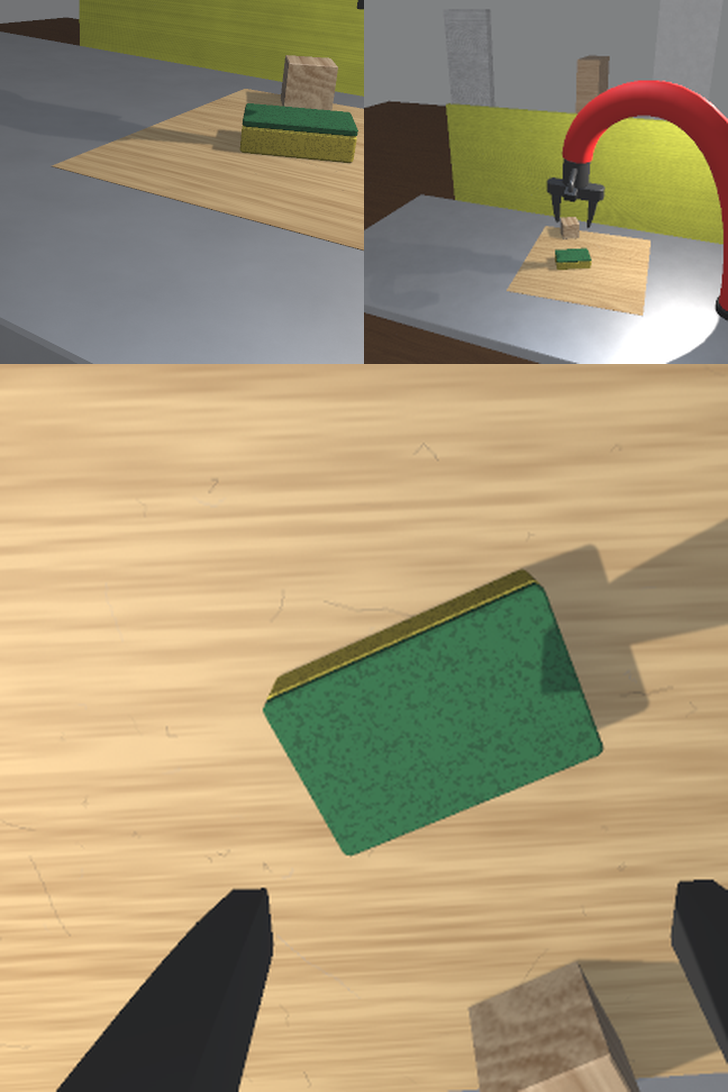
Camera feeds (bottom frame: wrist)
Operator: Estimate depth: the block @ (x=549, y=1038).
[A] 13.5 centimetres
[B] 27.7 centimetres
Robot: B
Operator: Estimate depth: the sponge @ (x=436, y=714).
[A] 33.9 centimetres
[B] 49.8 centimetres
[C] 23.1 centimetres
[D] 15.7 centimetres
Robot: C
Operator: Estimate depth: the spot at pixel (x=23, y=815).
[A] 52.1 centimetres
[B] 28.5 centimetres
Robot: B
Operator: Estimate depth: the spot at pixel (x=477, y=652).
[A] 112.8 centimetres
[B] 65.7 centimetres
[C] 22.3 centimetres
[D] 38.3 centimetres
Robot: C
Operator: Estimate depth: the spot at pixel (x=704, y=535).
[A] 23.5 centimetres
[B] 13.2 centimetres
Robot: A
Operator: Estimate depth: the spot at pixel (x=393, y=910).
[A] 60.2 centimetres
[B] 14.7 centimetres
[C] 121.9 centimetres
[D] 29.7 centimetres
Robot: D
